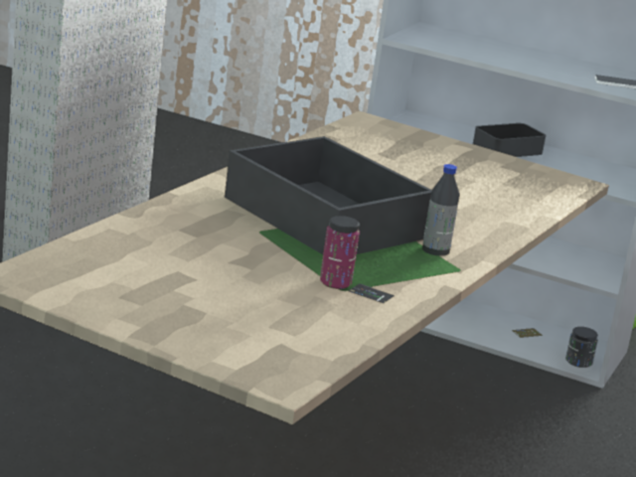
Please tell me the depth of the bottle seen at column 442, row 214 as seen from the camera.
Depth: 3.39 m.
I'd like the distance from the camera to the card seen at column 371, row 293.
3.18 m, roughly.
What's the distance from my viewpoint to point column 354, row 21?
It's roughly 5.92 m from the lens.
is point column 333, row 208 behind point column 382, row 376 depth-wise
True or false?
false
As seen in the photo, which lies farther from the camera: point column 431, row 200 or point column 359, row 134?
Probably point column 359, row 134.
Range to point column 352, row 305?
Point column 352, row 305 sits about 3.12 m away.
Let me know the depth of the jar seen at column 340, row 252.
Estimated at 3.15 m.
